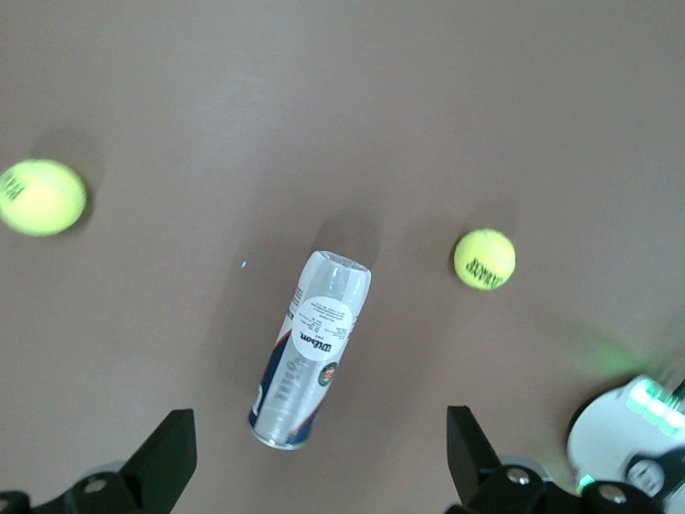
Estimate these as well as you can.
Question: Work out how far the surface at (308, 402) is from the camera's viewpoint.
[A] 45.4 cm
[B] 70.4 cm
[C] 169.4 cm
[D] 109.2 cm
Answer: A

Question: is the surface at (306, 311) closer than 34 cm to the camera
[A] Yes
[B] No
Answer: B

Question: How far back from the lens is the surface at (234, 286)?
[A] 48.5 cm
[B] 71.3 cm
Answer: A

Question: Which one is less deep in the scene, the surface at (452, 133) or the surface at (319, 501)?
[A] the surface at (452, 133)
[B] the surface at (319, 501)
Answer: A

